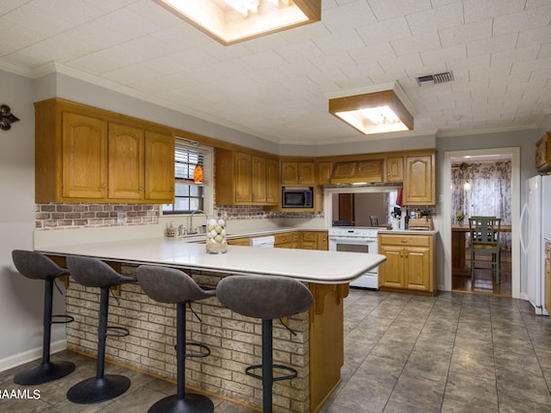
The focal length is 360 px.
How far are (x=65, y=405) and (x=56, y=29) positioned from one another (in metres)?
2.43

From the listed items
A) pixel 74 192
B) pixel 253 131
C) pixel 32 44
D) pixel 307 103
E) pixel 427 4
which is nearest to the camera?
pixel 427 4

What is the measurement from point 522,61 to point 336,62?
4.69ft

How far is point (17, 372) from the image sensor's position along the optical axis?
8.98 ft

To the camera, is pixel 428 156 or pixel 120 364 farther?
pixel 428 156

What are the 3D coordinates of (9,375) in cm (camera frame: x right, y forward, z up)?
(-202, 270, -128)

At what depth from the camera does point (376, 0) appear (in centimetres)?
204

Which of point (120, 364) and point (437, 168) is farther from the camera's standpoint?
point (437, 168)

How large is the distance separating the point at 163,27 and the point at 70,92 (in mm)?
1240

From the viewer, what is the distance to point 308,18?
5.74ft

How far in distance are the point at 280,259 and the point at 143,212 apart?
90.1 inches

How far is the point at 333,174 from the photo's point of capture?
20.4ft

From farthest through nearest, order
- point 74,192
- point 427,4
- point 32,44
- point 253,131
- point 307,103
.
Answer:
point 253,131, point 307,103, point 74,192, point 32,44, point 427,4

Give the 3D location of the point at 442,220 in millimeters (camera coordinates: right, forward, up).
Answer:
(2548, 5672, -207)

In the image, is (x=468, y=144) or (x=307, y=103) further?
(x=468, y=144)

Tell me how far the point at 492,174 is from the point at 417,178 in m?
5.15

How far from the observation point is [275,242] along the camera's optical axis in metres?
5.49

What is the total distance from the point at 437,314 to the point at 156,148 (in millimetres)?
3730

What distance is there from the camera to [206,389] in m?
2.46

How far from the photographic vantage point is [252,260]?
2.23m

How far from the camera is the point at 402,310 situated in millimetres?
4508

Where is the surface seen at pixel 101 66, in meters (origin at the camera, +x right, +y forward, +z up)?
(-1.43, 2.95, 1.15)

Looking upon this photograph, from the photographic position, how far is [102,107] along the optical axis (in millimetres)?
3282
